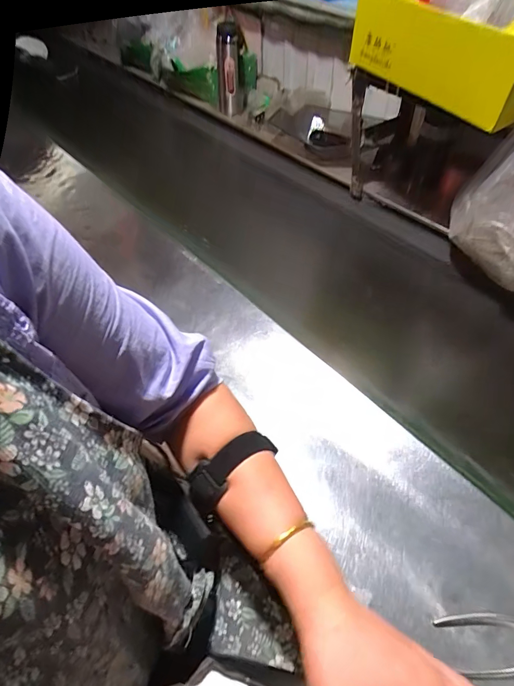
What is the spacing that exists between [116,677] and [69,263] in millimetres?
291

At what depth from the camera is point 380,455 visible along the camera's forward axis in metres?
0.518

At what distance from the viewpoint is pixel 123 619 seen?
29.5cm

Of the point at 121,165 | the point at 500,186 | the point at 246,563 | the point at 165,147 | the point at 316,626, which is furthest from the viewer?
the point at 121,165

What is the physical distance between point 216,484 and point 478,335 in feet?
2.236

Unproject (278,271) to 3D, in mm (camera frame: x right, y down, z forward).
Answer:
(60, -201, 1113)

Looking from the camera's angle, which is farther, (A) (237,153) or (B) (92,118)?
(B) (92,118)

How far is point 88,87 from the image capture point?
1475 millimetres

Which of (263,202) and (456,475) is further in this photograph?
(263,202)

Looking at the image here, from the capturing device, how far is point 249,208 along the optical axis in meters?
1.099

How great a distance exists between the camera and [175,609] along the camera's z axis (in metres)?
0.281

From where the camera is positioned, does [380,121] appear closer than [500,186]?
No

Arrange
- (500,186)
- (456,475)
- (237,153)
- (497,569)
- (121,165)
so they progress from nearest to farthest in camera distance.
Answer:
1. (497,569)
2. (456,475)
3. (500,186)
4. (237,153)
5. (121,165)

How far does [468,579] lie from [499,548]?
5.4cm

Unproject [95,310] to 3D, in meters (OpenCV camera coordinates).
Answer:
(-0.102, -0.020, 0.249)

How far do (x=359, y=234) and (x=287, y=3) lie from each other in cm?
66.4

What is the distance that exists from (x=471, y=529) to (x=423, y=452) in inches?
3.90

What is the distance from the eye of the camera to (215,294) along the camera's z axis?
0.712 metres

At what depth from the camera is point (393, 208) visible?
37.92 inches

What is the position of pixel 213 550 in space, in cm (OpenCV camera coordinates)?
(-4.1, 19.4, 36.6)

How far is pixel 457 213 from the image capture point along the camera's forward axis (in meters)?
0.802

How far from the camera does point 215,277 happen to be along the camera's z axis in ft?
2.398

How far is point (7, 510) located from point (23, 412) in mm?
53
